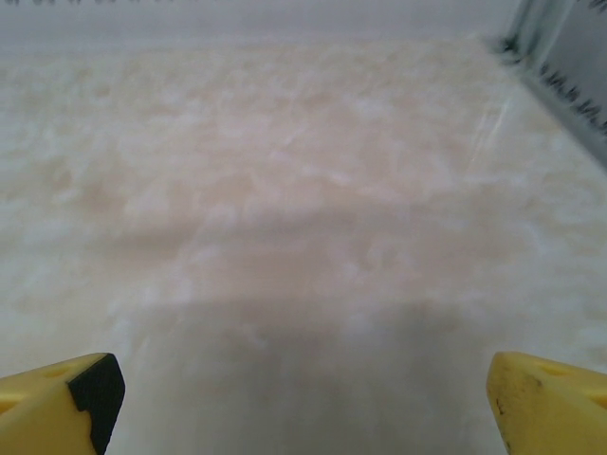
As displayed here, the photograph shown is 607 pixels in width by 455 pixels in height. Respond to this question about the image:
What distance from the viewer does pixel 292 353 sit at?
0.552 ft

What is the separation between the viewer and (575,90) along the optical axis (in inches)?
15.09

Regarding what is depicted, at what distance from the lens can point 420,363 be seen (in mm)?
165

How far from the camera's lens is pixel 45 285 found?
19.2cm

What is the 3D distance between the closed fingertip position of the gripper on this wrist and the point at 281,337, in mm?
82

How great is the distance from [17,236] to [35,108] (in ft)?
0.491

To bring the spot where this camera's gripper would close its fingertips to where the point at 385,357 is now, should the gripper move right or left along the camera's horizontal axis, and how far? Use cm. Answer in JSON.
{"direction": "right", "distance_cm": 3.6}

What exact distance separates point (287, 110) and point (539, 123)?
0.198 metres

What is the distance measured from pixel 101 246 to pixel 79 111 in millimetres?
158

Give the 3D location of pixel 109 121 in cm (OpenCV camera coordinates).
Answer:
(-15.4, -8.7, 29.3)

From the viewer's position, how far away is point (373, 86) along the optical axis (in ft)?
1.072

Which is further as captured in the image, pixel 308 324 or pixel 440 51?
pixel 440 51

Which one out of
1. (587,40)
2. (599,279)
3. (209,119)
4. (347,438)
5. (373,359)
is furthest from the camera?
(587,40)

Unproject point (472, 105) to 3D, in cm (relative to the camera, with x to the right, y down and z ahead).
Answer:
(14.0, -10.4, 30.6)

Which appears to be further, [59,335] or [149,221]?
[149,221]

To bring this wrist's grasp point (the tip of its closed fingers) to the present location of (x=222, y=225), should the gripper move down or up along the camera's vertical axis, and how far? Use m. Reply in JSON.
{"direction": "up", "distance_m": 0.039}

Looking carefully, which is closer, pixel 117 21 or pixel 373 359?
pixel 373 359

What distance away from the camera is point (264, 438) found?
145mm

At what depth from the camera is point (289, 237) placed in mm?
213

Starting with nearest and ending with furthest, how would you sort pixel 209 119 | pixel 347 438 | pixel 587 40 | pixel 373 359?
pixel 347 438
pixel 373 359
pixel 209 119
pixel 587 40

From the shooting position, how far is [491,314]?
181 mm

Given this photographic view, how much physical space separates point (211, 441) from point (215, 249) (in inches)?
3.80

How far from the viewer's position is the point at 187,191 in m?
0.239

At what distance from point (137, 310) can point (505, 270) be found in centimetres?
19.1

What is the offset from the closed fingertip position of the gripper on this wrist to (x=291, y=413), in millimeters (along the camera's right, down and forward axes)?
(-6, 39, 58)

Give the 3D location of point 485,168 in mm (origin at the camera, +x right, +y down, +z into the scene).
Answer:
(124, -43, 254)

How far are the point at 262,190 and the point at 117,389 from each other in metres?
0.162
